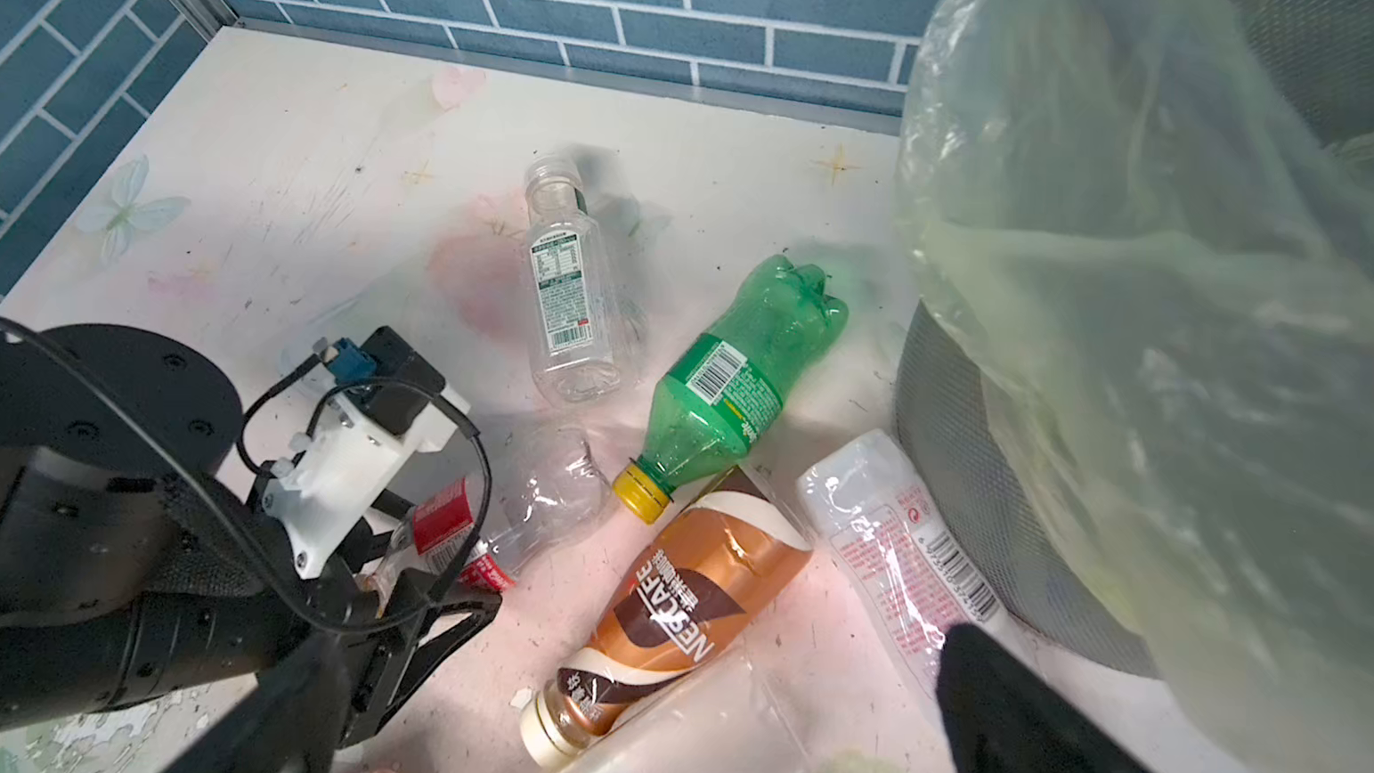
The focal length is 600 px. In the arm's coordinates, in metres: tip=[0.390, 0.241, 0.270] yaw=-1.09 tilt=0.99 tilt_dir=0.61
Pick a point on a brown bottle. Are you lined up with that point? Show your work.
Brown bottle: pixel (728, 553)
Spot straight below the gripper: (723, 671)
Gap right in the picture ≈ 0.010 m
Gap up in the picture ≈ 0.045 m
Picture right, in the arm's axes = (cos(yaw), sin(yaw)) = (cos(-1.09), sin(-1.09)) = (0.462, -0.887)
Picture up, in the arm's axes = (-sin(yaw), cos(yaw)) = (0.887, 0.462)
Move = gap right * picture right + gap up * picture up = 0.010 * (0.462, -0.887) + 0.045 * (0.887, 0.462) = (0.045, 0.012) m
Goal = tip + move = (0.390, 0.241) + (0.045, 0.012) = (0.435, 0.253) m
Distance to move = sqrt(0.045^2 + 0.012^2) = 0.047 m
Lined up (within 0.02 m)? 0.047 >= 0.02, so no
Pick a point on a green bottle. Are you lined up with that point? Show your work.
Green bottle: pixel (722, 394)
Spot straight below the gripper: (723, 671)
Gap right in the picture ≈ 0.013 m
Gap up in the picture ≈ 0.117 m
Picture right, in the arm's axes = (cos(yaw), sin(yaw)) = (cos(-1.09), sin(-1.09)) = (0.462, -0.887)
Picture up, in the arm's axes = (-sin(yaw), cos(yaw)) = (0.887, 0.462)
Move = gap right * picture right + gap up * picture up = 0.013 * (0.462, -0.887) + 0.117 * (0.887, 0.462) = (0.110, 0.043) m
Goal = tip + move = (0.390, 0.241) + (0.110, 0.043) = (0.500, 0.284) m
Distance to move = sqrt(0.110^2 + 0.043^2) = 0.118 m
Lined up (within 0.02 m)? 0.118 >= 0.02, so no
